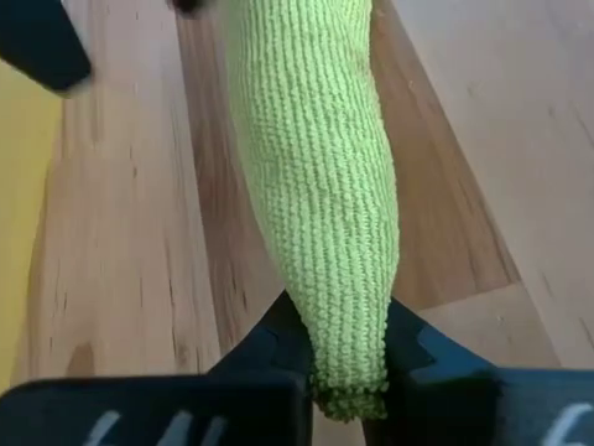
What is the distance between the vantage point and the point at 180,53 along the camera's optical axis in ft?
0.496

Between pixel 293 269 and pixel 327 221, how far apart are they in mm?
11

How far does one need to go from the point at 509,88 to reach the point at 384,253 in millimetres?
54

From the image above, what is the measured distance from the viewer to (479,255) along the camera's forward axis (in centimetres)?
8.9

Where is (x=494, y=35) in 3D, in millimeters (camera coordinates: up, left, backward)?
(47, -49, -100)

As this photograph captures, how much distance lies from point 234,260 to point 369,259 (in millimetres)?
53

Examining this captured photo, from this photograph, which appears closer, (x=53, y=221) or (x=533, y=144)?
(x=533, y=144)

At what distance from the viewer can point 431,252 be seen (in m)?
0.094

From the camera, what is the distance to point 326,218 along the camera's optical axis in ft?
0.247

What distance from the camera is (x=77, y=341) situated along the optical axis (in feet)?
0.445

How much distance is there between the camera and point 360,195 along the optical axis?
77mm

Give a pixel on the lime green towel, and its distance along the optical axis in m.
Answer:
(319,186), 0.076 m

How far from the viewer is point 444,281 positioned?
0.091 metres

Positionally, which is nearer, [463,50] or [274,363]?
[274,363]

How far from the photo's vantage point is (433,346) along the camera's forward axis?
0.067 m

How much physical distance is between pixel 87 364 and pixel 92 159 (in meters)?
0.077

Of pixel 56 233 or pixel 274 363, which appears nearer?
pixel 274 363

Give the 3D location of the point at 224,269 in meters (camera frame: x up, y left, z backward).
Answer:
(-0.014, 0.021, -0.118)
